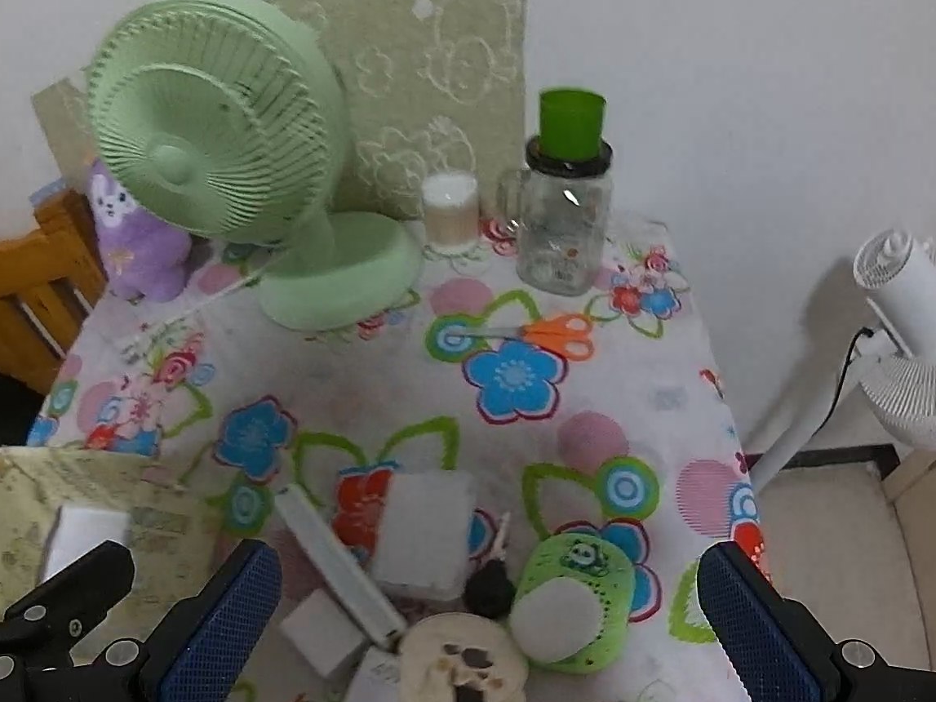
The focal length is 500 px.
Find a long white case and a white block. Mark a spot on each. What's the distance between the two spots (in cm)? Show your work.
Long white case: at (336, 566), depth ≈ 28.0 cm
White block: at (422, 526), depth ≈ 30.8 cm
Offset in the image plane ≈ 5.3 cm
Depth offset = 30.8 - 28.0 = 2.8 cm
Distance = √(offset in the image plane² + depth offset²) = √(5.3² + 2.8²) = 6.0 cm
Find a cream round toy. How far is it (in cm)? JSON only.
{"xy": [463, 673], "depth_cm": 25.3}
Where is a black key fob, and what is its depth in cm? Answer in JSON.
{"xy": [487, 591], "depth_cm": 30.6}
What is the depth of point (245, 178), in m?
0.273
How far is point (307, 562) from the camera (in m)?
0.322
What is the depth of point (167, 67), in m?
0.198
